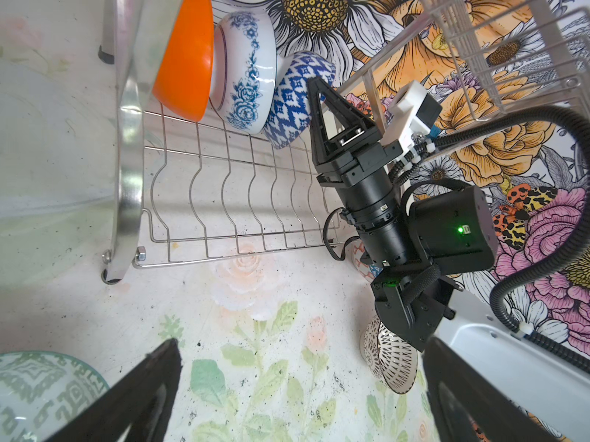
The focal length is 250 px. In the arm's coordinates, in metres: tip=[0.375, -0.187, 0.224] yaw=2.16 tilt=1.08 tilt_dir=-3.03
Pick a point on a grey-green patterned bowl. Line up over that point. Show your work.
Grey-green patterned bowl: pixel (23, 392)
Going straight down, the gripper lands at: (158, 345)
Offset right in the image ≈ -0.082 m
Offset up in the image ≈ -0.025 m
Image right, in the arm's axes = (cos(yaw), sin(yaw)) = (cos(2.16), sin(2.16)) = (-0.556, 0.831)
Image up, in the arm's axes = (-sin(yaw), cos(yaw)) = (-0.831, -0.556)
Move = offset right × image right + offset up × image up = -0.082 × (-0.556, 0.831) + (-0.025) × (-0.831, -0.556) = (0.066, -0.054) m
New position = tip + move = (0.375, -0.187) + (0.066, -0.054) = (0.441, -0.241) m
Distance to move = √(0.066² + (-0.054)²) = 0.085 m
Lined up already (within 0.02 m)? 0.085 ≥ 0.02, so no
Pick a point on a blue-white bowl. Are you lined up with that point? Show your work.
Blue-white bowl: pixel (288, 117)
Going straight down, the gripper lands at: (158, 345)
Offset right in the image ≈ 0.053 m
Offset up in the image ≈ 0.207 m
Image right, in the arm's axes = (cos(yaw), sin(yaw)) = (cos(2.16), sin(2.16)) = (-0.556, 0.831)
Image up, in the arm's axes = (-sin(yaw), cos(yaw)) = (-0.831, -0.556)
Move = offset right × image right + offset up × image up = 0.053 × (-0.556, 0.831) + 0.207 × (-0.831, -0.556) = (-0.201, -0.071) m
New position = tip + move = (0.375, -0.187) + (-0.201, -0.071) = (0.174, -0.258) m
Distance to move = √((-0.201)² + (-0.071)²) = 0.213 m
Lined up (within 0.02 m)? 0.213 ≥ 0.02, so no
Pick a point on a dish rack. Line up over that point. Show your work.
Dish rack: pixel (284, 207)
Going straight down, the gripper lands at: (158, 345)
Offset right in the image ≈ 0.140 m
Offset up in the image ≈ 0.178 m
Image right, in the arm's axes = (cos(yaw), sin(yaw)) = (cos(2.16), sin(2.16)) = (-0.556, 0.831)
Image up, in the arm's axes = (-sin(yaw), cos(yaw)) = (-0.831, -0.556)
Move = offset right × image right + offset up × image up = 0.140 × (-0.556, 0.831) + 0.178 × (-0.831, -0.556) = (-0.226, 0.017) m
New position = tip + move = (0.375, -0.187) + (-0.226, 0.017) = (0.149, -0.170) m
Distance to move = √((-0.226)² + 0.017²) = 0.227 m
Lined up already (within 0.02 m)? 0.227 ≥ 0.02, so no
